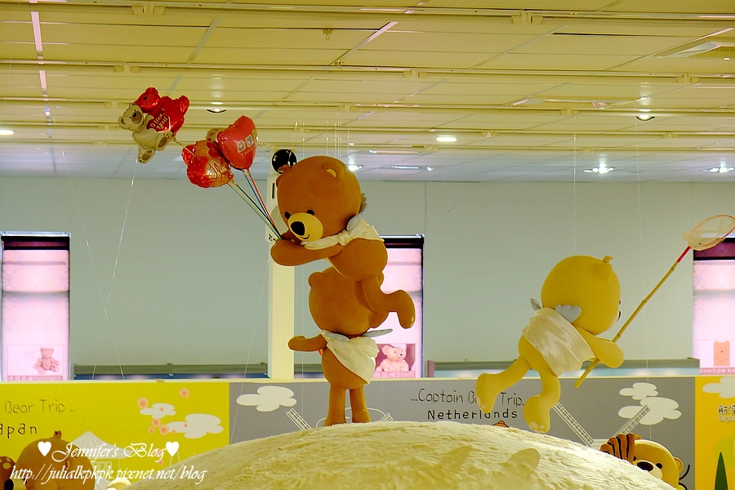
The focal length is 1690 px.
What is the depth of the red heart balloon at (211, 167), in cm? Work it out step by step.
Edge pixels: (196, 141), (218, 187)
True span ≈ 20.6 cm
Apparent span = √((218 − 196)² + (187 − 141)²) = 51 px
Depth = focal length × true span / apparent span = 1690 × 20.6 / 51 = 682.6 cm
